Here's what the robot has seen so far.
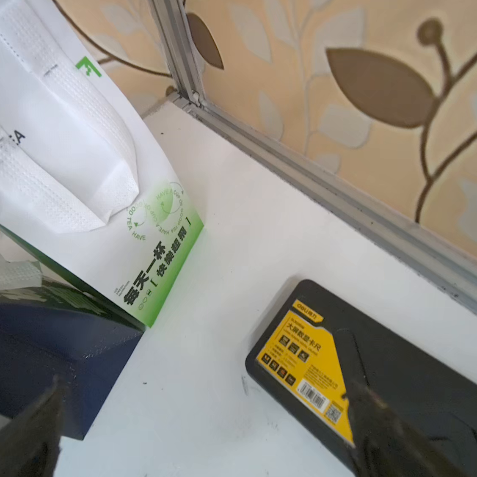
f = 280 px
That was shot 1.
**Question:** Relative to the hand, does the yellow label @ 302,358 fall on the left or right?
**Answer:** Right for the yellow label @ 302,358.

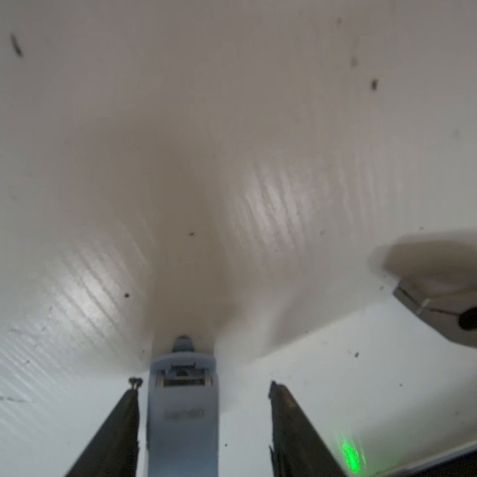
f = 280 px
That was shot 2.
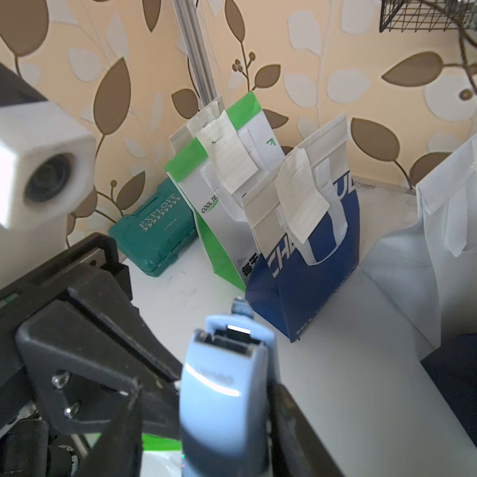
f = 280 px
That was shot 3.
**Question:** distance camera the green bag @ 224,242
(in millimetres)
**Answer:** That's 468 millimetres.

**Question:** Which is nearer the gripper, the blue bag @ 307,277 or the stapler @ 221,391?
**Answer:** It's the stapler.

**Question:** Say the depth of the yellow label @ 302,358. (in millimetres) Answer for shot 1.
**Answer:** Looks like 219 millimetres.

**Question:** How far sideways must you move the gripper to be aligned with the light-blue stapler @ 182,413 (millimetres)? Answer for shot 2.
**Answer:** That's 6 millimetres left.

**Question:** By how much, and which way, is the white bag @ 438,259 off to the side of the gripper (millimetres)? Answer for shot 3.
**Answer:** Estimate: 268 millimetres right.

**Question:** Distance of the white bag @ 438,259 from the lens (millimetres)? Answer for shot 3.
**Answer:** About 324 millimetres.

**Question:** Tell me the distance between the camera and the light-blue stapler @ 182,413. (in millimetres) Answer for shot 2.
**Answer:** Close to 87 millimetres.

